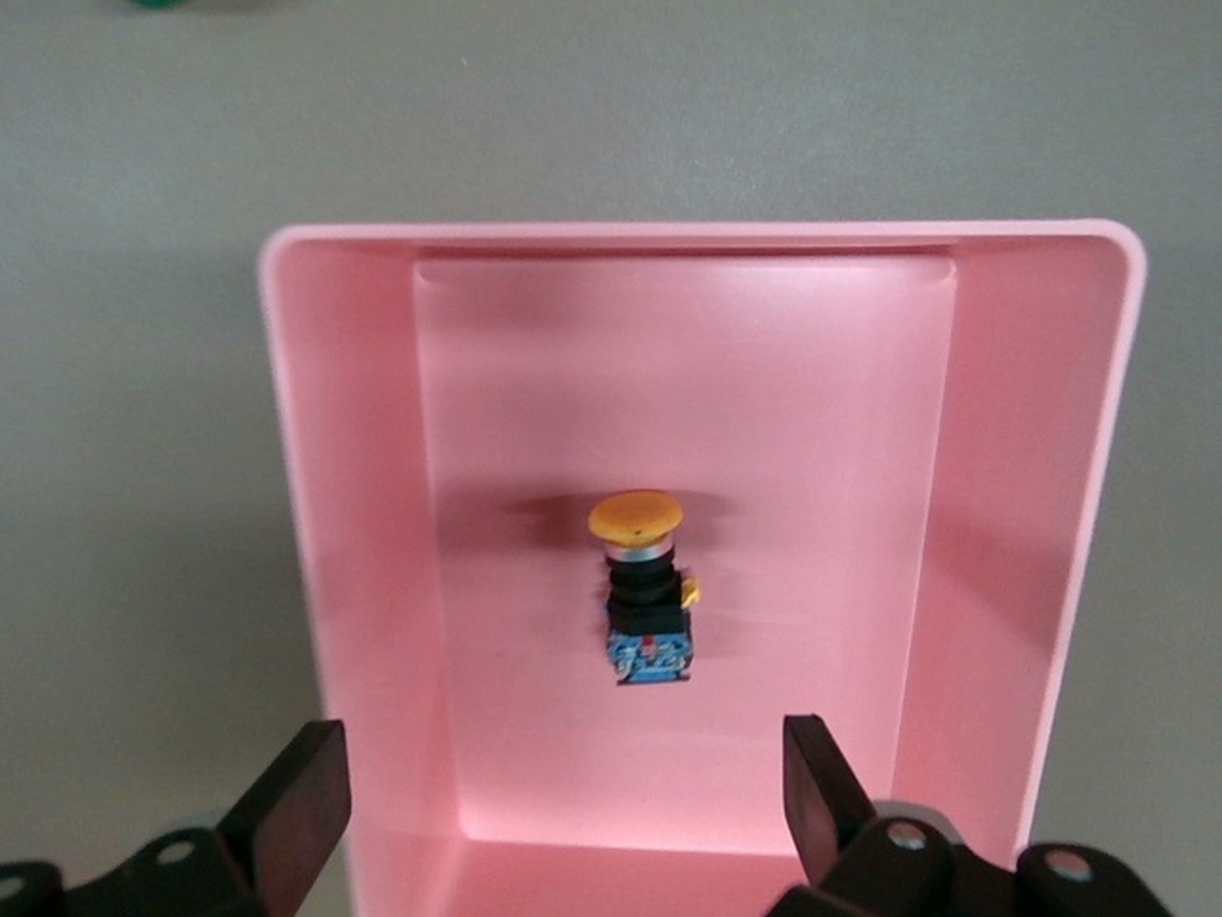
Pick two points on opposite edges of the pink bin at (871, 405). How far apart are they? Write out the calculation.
True span: about 24.3 cm
Opposite edges: (304, 572), (1083, 567)
Span in pixels = sqrt((1083 - 304)^2 + (572 - 567)^2) = 779 px
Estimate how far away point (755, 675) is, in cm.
34.9
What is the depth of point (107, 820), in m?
0.401
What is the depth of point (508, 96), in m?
0.280
